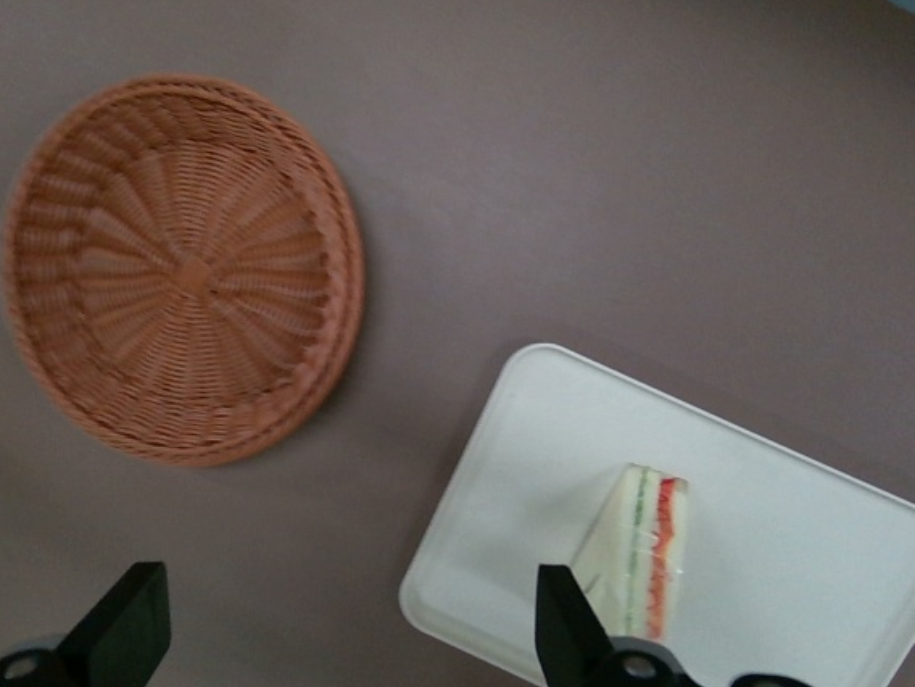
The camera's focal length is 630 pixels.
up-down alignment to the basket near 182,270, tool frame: up 0.076m
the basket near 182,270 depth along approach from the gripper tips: 0.367m
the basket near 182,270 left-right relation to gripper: left
